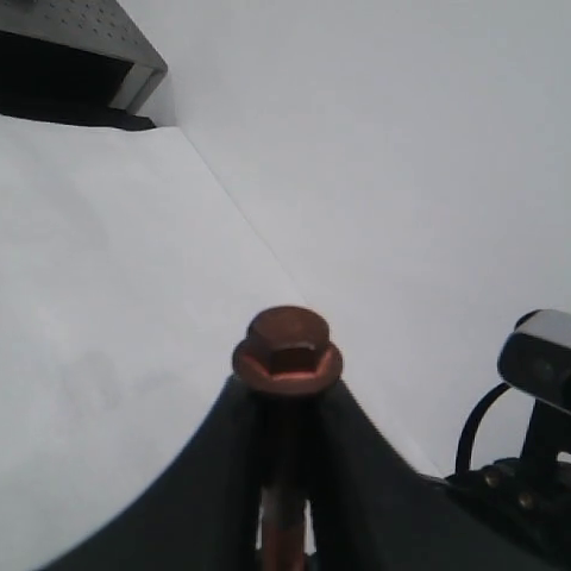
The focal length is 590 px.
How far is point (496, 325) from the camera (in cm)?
61.3
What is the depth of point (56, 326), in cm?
41.8
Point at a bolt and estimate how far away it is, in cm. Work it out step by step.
Pixel: (287, 356)
Edges: (236, 350), (338, 350)
Span in the image = 338 - 236 = 102 px
True span ≈ 1.9 cm
Depth = focal length · true span / span in the image = 590 · 1.9 / 102 = 11.0 cm
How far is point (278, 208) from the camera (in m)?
0.71
